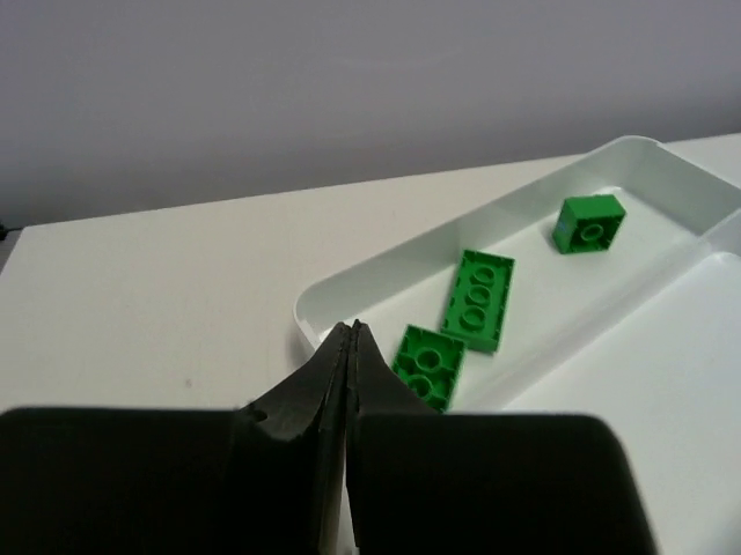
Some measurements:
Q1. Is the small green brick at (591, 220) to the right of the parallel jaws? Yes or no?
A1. Yes.

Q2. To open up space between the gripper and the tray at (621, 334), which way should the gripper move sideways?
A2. Left.

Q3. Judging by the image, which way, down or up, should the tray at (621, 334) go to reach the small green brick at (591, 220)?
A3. Up.

